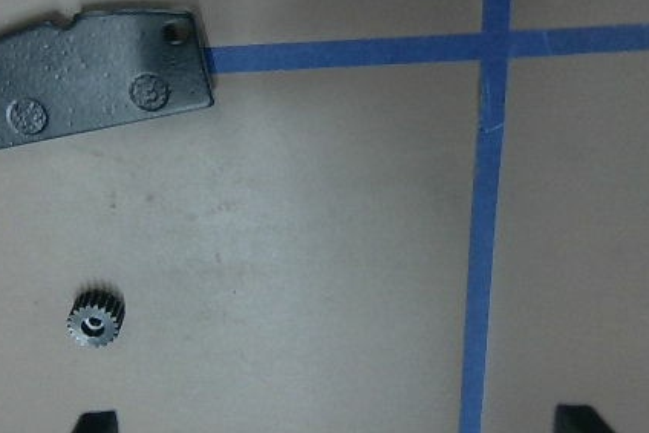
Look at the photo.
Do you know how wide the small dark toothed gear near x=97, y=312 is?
22 millimetres.
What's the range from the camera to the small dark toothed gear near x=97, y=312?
288 millimetres.
